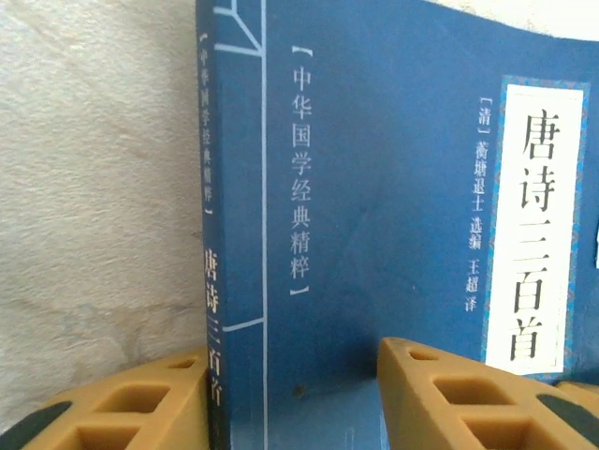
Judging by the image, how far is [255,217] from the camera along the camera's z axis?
69 mm

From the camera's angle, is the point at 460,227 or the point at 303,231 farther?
the point at 460,227

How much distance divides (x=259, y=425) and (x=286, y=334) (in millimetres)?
20

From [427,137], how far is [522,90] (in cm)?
3.5

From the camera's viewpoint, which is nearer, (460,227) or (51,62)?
(51,62)

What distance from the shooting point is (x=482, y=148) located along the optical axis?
96 mm

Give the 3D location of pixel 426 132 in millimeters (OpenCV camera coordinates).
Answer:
(31, -22, 87)

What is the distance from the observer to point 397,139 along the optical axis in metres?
0.084

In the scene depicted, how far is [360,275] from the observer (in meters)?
0.084

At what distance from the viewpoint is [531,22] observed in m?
0.120

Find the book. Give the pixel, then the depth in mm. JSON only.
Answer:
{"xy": [374, 187], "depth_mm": 83}

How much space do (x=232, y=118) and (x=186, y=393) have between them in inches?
1.99

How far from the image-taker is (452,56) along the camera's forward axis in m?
0.087

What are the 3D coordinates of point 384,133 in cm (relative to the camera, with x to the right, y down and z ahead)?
(2.0, -2.0, 8.2)

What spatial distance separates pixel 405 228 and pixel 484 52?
0.159 ft

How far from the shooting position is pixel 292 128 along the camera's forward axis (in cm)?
7.1

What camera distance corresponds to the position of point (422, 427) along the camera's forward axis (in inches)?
2.48
